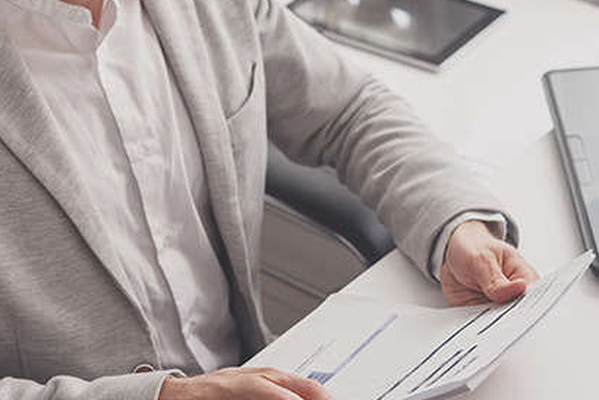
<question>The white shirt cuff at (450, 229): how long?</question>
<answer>about 0.08 m</answer>
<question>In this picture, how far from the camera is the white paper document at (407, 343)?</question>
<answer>about 1.39 m</answer>
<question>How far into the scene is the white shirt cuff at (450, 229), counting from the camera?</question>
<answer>about 1.51 m</answer>
